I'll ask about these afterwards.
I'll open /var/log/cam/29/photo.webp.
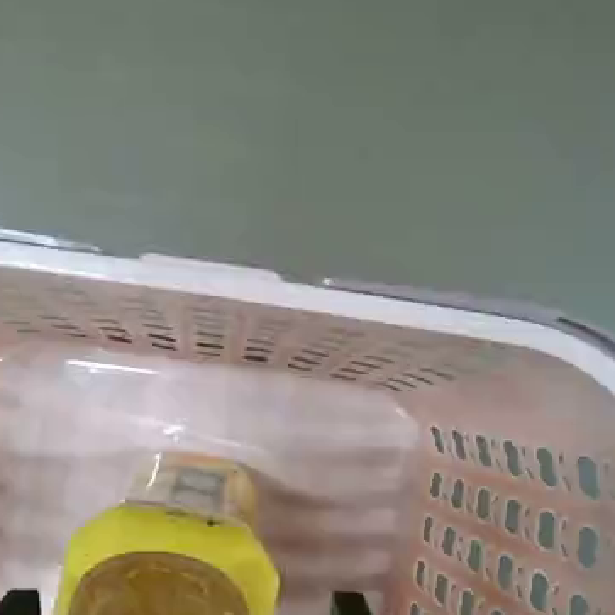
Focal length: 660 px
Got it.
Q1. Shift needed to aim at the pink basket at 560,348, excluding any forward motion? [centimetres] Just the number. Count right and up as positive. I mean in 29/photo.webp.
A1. [10, 6]

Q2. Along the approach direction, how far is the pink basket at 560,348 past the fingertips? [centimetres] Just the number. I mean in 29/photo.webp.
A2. 3

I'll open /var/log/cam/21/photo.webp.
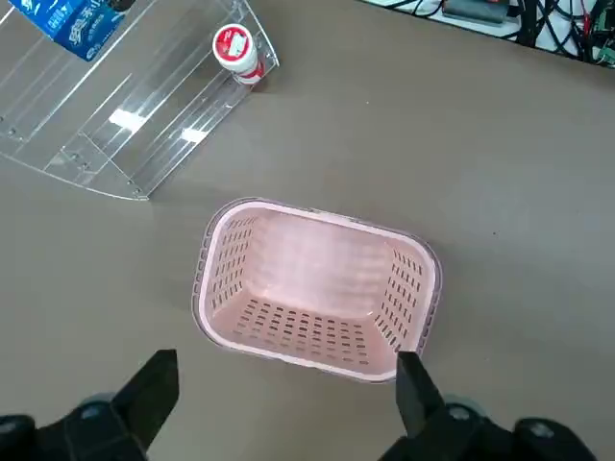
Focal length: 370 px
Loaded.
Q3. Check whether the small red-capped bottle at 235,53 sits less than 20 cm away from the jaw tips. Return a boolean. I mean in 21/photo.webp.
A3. False

